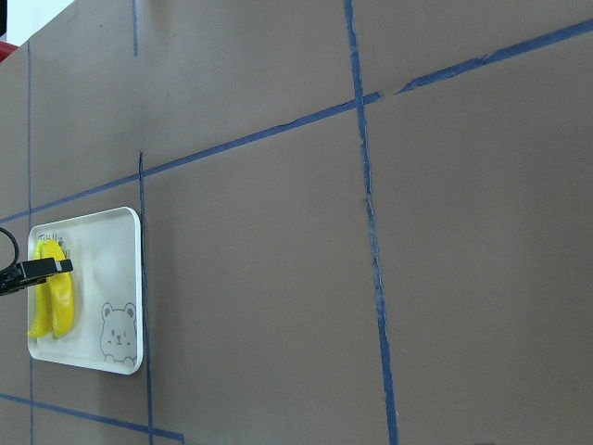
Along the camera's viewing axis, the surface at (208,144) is 61.1 centimetres out.
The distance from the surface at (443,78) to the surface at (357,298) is 24.0 centimetres.
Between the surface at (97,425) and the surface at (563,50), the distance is 84.1 centimetres.
